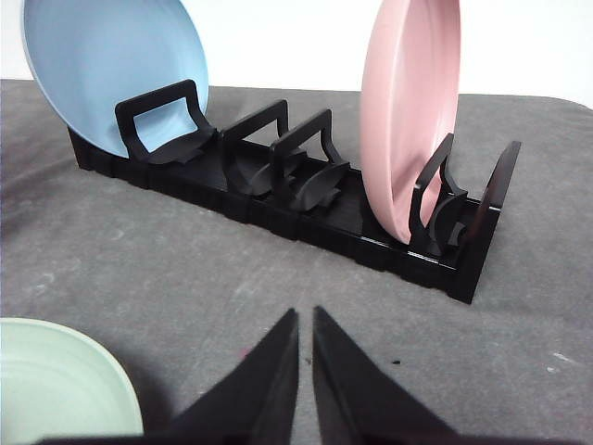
<question>How far is the black dish rack at (306, 209) from where the picture was taken?</question>
<answer>35.4cm</answer>
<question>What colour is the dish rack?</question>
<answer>The dish rack is black.</answer>
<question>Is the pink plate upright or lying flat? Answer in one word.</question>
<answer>Upright</answer>
<question>Which object lies further away from the lens, the upright blue plate at (111, 65) or the green plate at (55, 389)?</question>
<answer>The upright blue plate</answer>
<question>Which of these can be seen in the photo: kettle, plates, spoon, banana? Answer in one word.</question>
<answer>Plates</answer>
